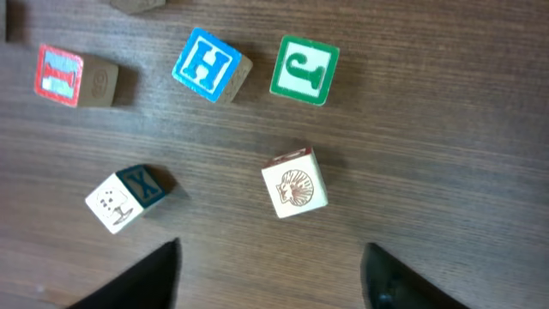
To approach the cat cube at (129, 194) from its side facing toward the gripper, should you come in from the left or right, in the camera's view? right
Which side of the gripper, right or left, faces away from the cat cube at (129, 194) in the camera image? right
